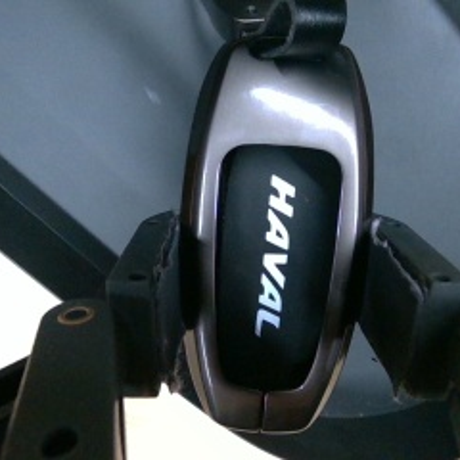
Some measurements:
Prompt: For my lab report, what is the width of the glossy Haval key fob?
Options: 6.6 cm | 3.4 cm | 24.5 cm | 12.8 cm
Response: 3.4 cm

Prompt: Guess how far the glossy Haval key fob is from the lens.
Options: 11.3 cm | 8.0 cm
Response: 8.0 cm

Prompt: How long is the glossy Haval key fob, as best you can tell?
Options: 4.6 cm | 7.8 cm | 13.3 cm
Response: 7.8 cm

